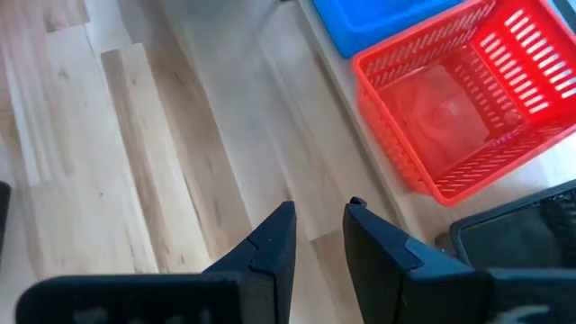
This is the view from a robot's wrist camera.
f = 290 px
How far forward along the gripper's pointing direction does the red perforated plastic basket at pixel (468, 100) sit relative to the gripper's fingertips? Measure in cm.
~16.7 centimetres
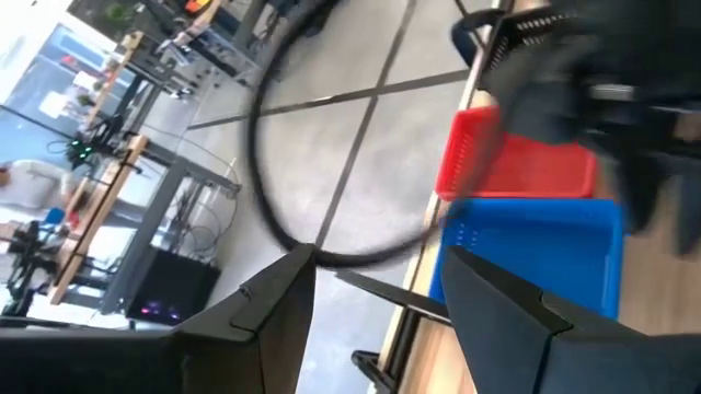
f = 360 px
How far forward along the gripper's pointing direction does the blue basket at pixel (537, 263) sit relative to the gripper's fingertips? Measure in cm.
~22.8 centimetres
